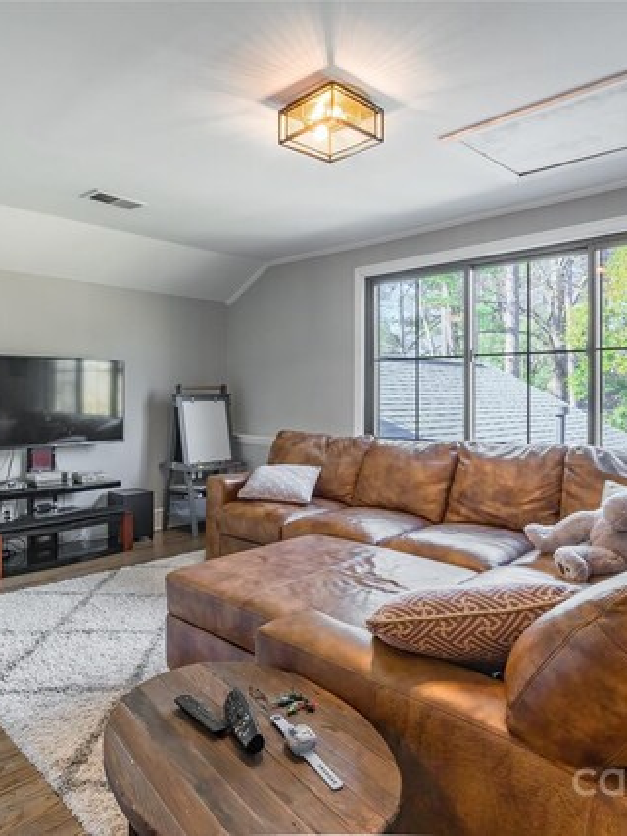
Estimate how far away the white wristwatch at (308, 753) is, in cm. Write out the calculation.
Opposite edges: (270, 716), (343, 788)
Actual size parallel to the image plane ~ 19.4 cm
Size in the image = sqrt((343 - 270)**2 + (788 - 716)**2) = 103 px
Focal length ~ 590 px
Depth = focal length * actual size / size in the image = 590 * 19.4 / 103 = 111.1 cm
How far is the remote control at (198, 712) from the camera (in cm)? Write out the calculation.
Opposite edges: (176, 696), (227, 733)
Actual size parallel to the image plane ~ 13.1 cm
Size in the image = sqrt((227 - 176)**2 + (733 - 696)**2) = 63 px
Depth = focal length * actual size / size in the image = 590 * 13.1 / 63 = 122.7 cm
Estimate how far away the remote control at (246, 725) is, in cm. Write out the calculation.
Opposite edges: (230, 689), (255, 754)
Actual size parallel to the image plane ~ 13.8 cm
Size in the image = sqrt((255 - 230)**2 + (754 - 689)**2) = 70 px
Depth = focal length * actual size / size in the image = 590 * 13.8 / 70 = 116.3 cm
